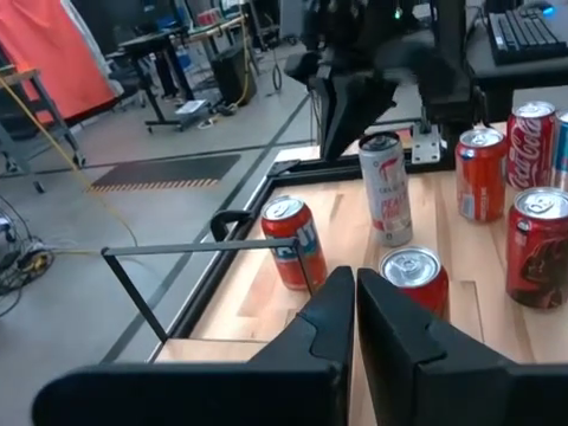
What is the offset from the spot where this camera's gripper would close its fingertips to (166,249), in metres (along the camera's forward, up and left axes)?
(0.251, -0.013, 0.126)

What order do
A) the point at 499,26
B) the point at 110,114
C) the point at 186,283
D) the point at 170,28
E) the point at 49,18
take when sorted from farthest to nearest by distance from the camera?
the point at 110,114, the point at 49,18, the point at 170,28, the point at 186,283, the point at 499,26

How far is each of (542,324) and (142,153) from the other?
4.21 meters

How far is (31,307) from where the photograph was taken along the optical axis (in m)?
2.31

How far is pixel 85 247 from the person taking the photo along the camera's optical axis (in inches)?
107.50

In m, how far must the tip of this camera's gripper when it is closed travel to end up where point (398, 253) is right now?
0.26

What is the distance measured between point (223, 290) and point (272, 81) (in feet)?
16.19

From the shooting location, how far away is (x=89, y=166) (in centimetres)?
422.5

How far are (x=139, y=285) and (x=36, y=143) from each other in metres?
3.29

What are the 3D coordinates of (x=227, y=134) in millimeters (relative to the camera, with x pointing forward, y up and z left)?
(3971, 798, 561)

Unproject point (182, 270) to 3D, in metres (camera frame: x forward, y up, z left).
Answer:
(2.184, -0.320, 0.556)

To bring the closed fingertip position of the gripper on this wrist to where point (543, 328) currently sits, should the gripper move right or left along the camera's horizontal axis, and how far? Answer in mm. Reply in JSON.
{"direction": "right", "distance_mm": 248}

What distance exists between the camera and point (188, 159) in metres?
3.65

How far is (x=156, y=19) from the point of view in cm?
415.8

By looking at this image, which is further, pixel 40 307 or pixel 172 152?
pixel 172 152

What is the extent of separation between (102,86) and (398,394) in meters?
6.10

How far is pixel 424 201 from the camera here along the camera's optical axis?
2.013 ft

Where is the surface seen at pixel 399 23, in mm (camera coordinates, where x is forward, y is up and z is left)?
(320, 163, -99)

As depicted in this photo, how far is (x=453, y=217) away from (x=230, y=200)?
2265mm

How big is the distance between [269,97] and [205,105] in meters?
0.77

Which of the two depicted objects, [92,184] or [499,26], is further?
[92,184]

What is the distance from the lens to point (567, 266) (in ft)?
1.15

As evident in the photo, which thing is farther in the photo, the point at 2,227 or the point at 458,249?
the point at 2,227

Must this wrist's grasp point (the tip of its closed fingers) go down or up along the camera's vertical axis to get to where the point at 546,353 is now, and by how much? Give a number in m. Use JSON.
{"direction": "down", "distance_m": 0.117}

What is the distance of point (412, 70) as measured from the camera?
0.870 feet

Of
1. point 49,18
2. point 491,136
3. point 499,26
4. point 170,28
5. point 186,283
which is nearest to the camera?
point 491,136

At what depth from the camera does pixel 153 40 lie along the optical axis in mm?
4141
